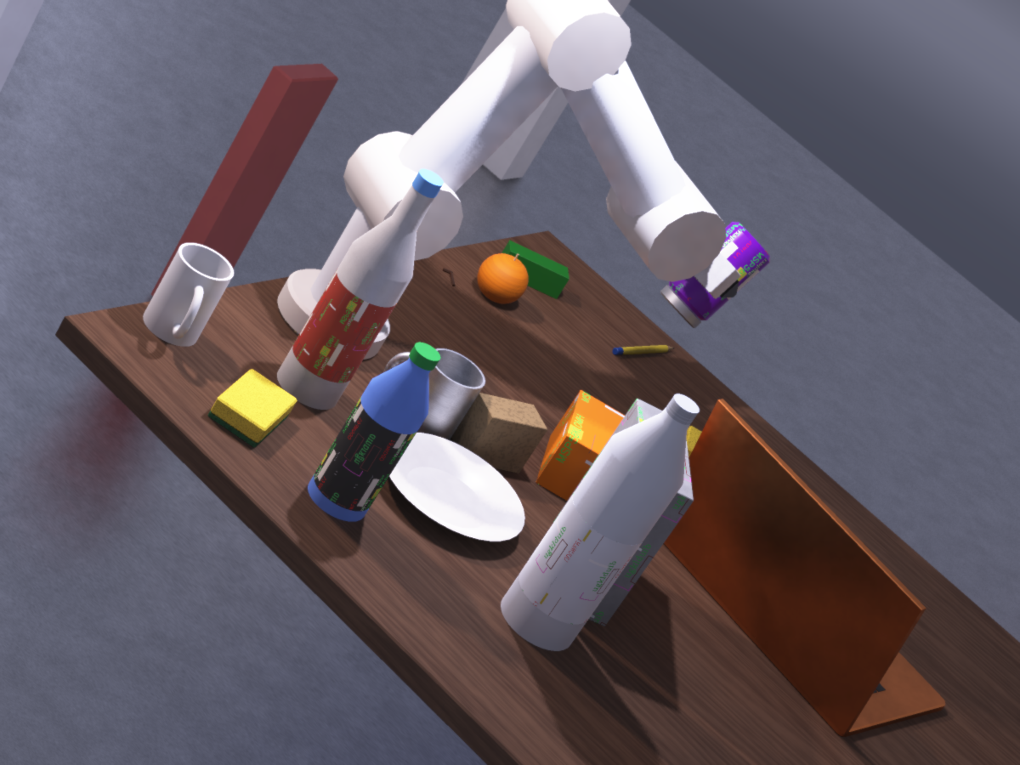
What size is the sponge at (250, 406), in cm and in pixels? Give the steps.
Real span ~ 6.7 cm
Edge pixels: (226, 390), (278, 425)
Span in the image = sqrt((278 - 226)**2 + (425 - 390)**2) = 63 px
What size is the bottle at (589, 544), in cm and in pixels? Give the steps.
Real span ~ 31.9 cm
Edge pixels: (525, 640), (689, 398)
Span in the image = sqrt((689 - 525)**2 + (640 - 398)**2) = 292 px
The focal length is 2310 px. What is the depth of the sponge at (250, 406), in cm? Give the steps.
Distance = focal length * real span / span in the image = 2310 * 6.7 / 63 = 245.7 cm
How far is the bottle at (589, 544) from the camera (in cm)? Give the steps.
Distance = focal length * real span / span in the image = 2310 * 31.9 / 292 = 252.4 cm
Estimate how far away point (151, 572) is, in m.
3.855
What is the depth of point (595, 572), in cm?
239.7
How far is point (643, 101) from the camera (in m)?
2.668
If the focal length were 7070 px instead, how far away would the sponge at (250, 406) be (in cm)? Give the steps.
Distance = focal length * real span / span in the image = 7070 * 6.7 / 63 = 751.9 cm
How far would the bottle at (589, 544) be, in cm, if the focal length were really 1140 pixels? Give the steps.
Distance = focal length * real span / span in the image = 1140 * 31.9 / 292 = 124.5 cm
